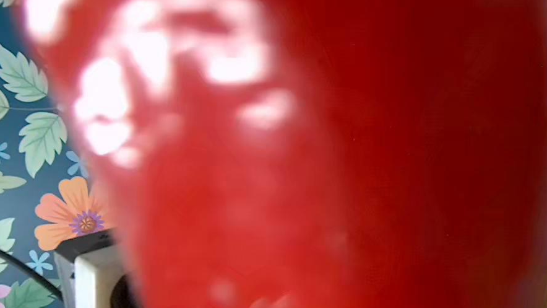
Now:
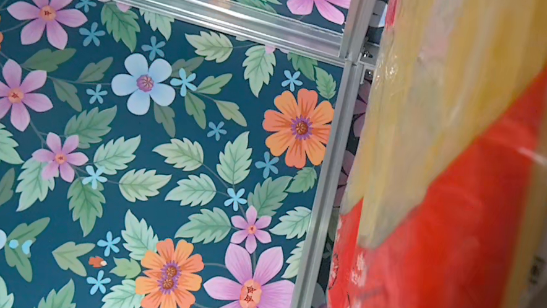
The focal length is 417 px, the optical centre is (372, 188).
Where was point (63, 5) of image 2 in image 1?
out of view
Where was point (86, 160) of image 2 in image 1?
out of view
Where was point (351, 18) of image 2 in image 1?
out of view
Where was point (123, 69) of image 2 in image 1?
out of view
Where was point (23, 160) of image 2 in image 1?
out of view
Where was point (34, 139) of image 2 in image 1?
out of view
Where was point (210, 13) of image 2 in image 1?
out of view
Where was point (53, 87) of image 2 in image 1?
out of view
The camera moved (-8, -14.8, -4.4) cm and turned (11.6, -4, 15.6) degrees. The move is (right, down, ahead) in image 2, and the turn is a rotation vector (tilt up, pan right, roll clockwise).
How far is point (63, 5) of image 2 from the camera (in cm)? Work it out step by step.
In image 1: out of view, so can't triangulate
Depth by eye ≈ 62.2 cm
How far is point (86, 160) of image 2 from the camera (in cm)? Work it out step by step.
In image 1: out of view, so can't triangulate
Depth by eye ≈ 60.6 cm
